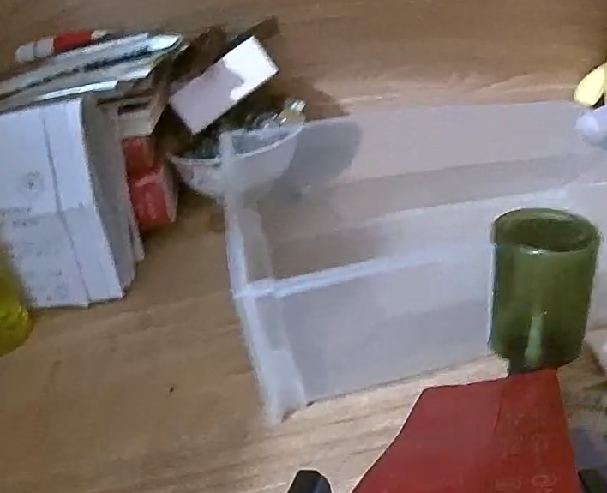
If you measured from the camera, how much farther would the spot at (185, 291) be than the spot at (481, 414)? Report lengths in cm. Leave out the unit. 19.5
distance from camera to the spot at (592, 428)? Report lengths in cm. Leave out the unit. 19.0
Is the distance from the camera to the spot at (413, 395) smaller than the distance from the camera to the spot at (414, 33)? yes
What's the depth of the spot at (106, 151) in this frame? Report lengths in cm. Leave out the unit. 31.1
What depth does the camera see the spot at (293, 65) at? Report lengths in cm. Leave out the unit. 43.2
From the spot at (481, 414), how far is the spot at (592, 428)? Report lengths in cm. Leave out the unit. 9.8
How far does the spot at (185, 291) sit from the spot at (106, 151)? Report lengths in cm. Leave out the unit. 10.2
